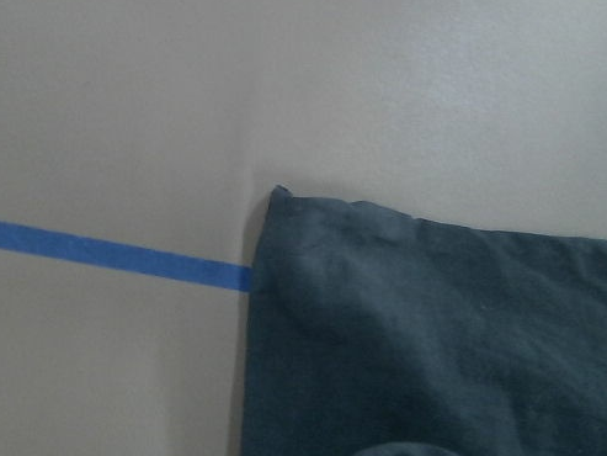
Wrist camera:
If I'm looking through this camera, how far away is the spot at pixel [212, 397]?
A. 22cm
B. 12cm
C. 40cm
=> A
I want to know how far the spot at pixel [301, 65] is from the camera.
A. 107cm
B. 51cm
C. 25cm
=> C
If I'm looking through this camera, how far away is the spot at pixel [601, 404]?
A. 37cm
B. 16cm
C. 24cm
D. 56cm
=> C
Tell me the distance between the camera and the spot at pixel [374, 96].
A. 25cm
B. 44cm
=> A
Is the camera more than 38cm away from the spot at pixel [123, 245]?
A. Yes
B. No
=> B
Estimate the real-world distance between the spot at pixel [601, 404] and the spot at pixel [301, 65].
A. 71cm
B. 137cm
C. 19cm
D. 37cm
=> C
